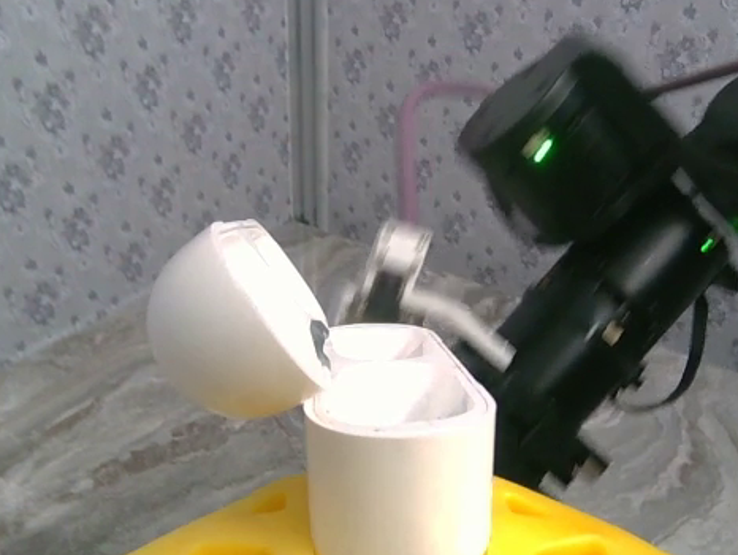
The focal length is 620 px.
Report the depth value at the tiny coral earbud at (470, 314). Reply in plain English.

I can't answer that: there isn't a tiny coral earbud in the photo.

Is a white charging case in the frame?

Yes

